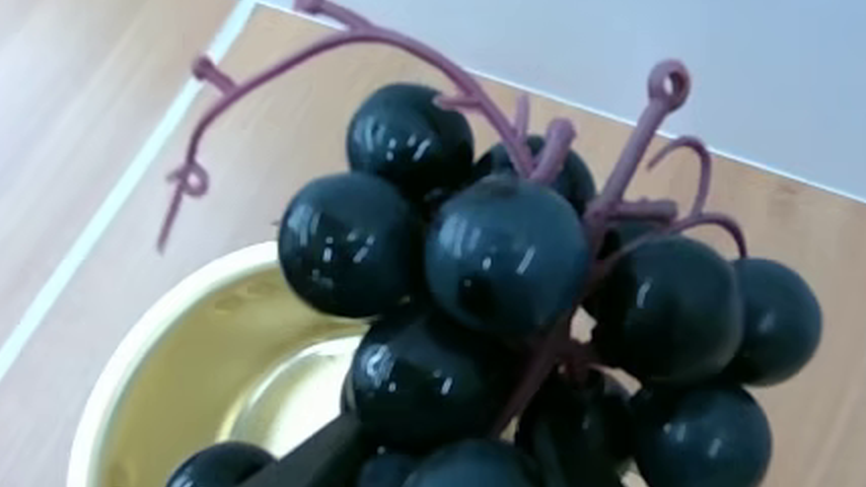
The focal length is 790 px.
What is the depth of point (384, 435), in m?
0.110
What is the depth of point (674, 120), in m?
0.358
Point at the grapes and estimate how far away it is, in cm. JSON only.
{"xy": [522, 319], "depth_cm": 10.5}
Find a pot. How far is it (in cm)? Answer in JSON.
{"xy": [197, 390], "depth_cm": 33.8}
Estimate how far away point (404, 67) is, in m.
0.430
